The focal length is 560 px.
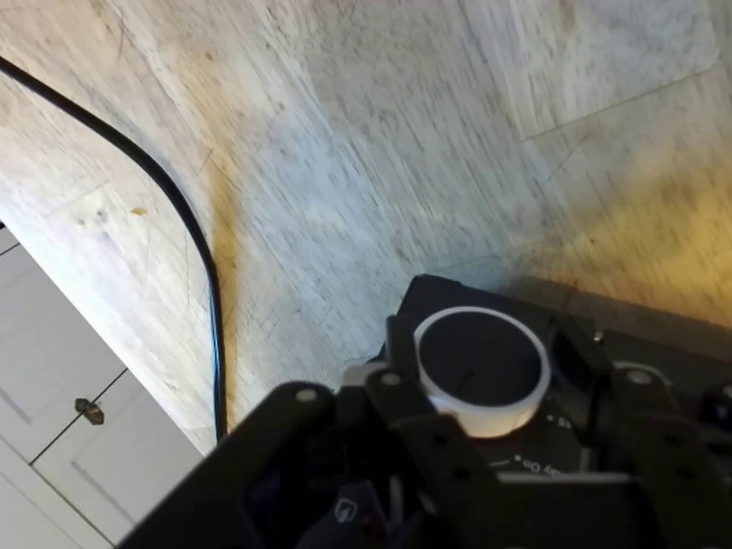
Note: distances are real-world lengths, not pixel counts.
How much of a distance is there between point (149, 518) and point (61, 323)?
1.446m

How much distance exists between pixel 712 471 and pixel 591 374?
0.047 meters

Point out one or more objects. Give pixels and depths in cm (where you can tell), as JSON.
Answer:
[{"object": "black cord", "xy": [156, 175]}, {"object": "bottom knob", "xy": [488, 422], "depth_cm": 15.9}]

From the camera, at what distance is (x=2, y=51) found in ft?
0.908

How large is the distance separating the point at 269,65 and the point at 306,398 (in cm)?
15.9

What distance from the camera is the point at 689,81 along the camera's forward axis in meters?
0.176

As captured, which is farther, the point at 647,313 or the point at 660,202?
the point at 647,313

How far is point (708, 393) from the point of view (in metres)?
0.119

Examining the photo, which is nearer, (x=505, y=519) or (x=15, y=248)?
(x=505, y=519)

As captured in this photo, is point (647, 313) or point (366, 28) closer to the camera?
point (366, 28)

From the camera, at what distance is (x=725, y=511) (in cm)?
7.6

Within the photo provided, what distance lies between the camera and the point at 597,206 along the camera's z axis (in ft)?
0.687

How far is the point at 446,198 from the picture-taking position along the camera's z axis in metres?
0.231

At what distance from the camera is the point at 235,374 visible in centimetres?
35.4

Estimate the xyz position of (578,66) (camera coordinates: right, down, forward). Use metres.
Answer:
(0.071, -0.070, 0.186)

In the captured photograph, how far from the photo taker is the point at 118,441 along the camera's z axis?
1.435 m

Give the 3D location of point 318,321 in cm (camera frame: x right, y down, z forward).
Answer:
(-2.5, 2.5, 30.0)

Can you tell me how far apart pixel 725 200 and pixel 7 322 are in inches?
55.30
